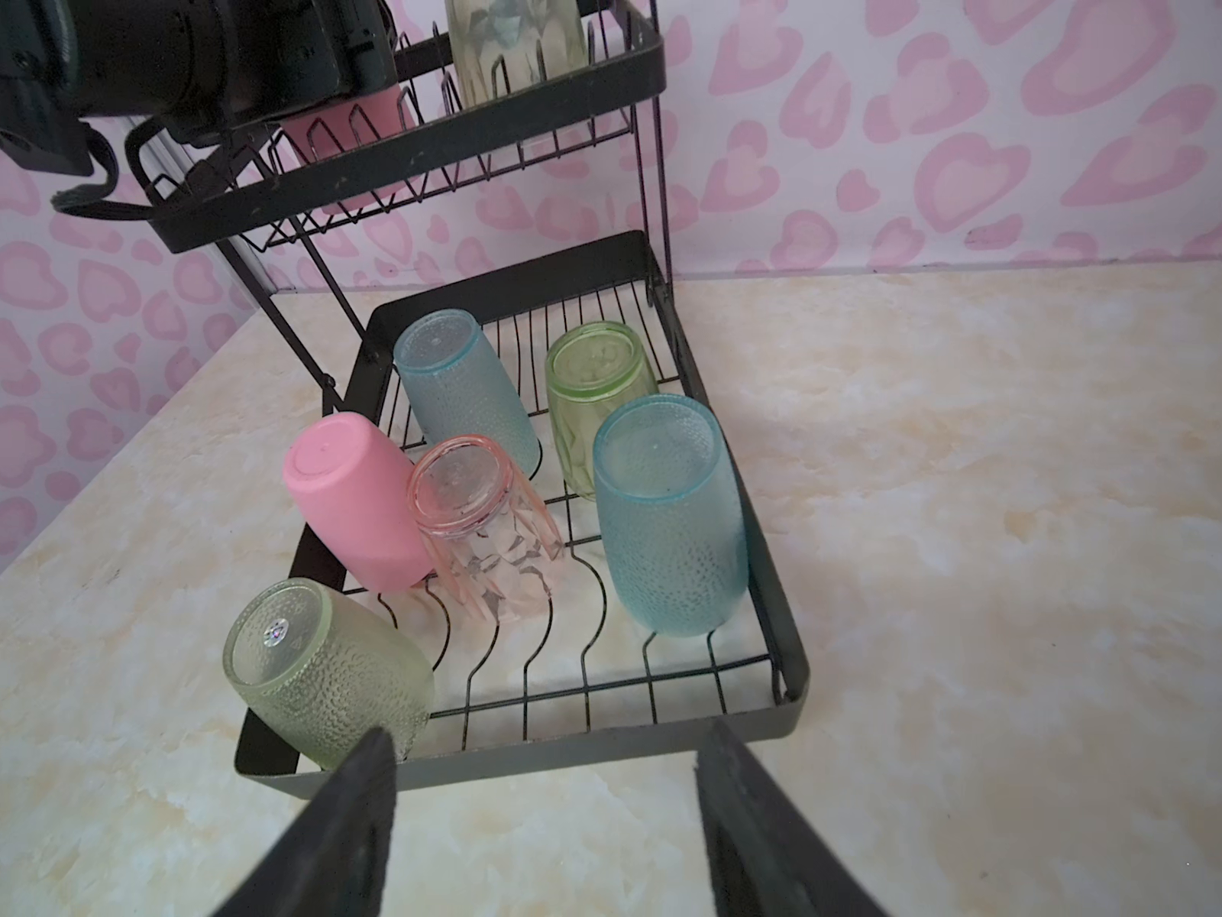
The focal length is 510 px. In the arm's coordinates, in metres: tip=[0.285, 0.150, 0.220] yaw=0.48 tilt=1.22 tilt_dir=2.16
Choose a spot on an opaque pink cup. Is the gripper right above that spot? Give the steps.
Opaque pink cup: pixel (348, 469)
Spot straight below the gripper: (663, 886)
Offset right in the image ≈ -0.138 m
Offset up in the image ≈ 0.166 m
Image right, in the arm's axes = (cos(yaw), sin(yaw)) = (cos(0.48), sin(0.48)) = (0.887, 0.462)
Image up, in the arm's axes = (-sin(yaw), cos(yaw)) = (-0.462, 0.887)
Move = offset right × image right + offset up × image up = -0.138 × (0.887, 0.462) + 0.166 × (-0.462, 0.887) = (-0.199, 0.083) m
New position = tip + move = (0.285, 0.150) + (-0.199, 0.083) = (0.086, 0.233) m
Distance to move = √((-0.199)² + 0.083²) = 0.216 m
Lined up (within 0.02 m)? 0.216 ≥ 0.02, so no
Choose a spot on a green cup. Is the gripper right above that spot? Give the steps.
Green cup: pixel (598, 371)
Spot straight below the gripper: (663, 886)
Offset right in the image ≈ 0.006 m (measured parallel to the ground, though from here the point appears left of the landing spot)
Offset up in the image ≈ 0.219 m
Image right, in the arm's axes = (cos(yaw), sin(yaw)) = (cos(0.48), sin(0.48)) = (0.887, 0.462)
Image up, in the arm's axes = (-sin(yaw), cos(yaw)) = (-0.462, 0.887)
Move = offset right × image right + offset up × image up = 0.006 × (0.887, 0.462) + 0.219 × (-0.462, 0.887) = (-0.096, 0.197) m
New position = tip + move = (0.285, 0.150) + (-0.096, 0.197) = (0.189, 0.347) m
Distance to move = √((-0.096)² + 0.197²) = 0.219 m
Lined up (within 0.02 m)? 0.219 ≥ 0.02, so no
